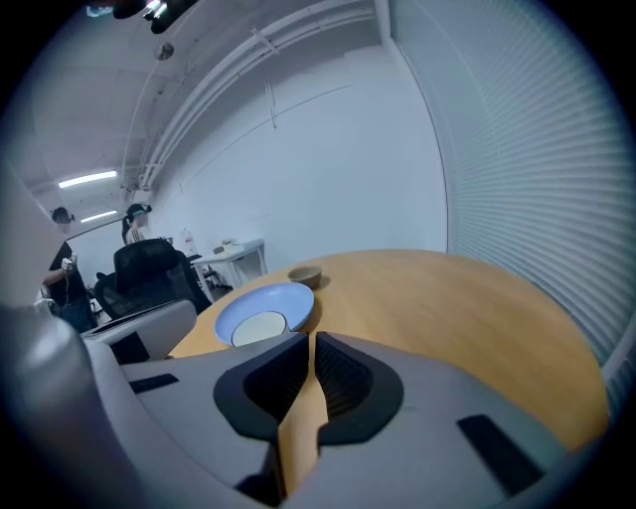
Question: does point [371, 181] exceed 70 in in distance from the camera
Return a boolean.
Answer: false

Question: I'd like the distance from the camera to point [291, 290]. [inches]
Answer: Close to 16.1 in.

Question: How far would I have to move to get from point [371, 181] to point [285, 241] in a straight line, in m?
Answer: Somewhere around 1.050 m.

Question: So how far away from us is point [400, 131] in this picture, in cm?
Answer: I'd estimate 86.6 cm.

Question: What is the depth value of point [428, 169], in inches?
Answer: About 32.6 in.

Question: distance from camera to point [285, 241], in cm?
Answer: Estimated at 164.1 cm.

